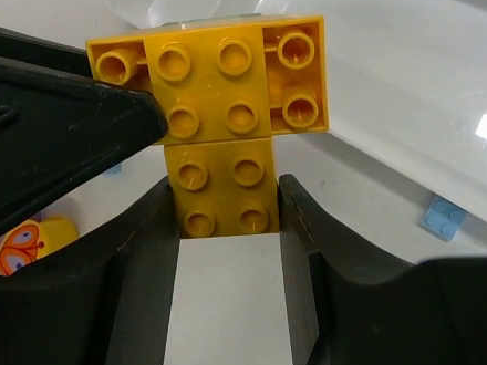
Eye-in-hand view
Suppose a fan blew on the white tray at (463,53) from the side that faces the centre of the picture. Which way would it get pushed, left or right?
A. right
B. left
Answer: A
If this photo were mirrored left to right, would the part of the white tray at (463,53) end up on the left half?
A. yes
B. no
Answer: A
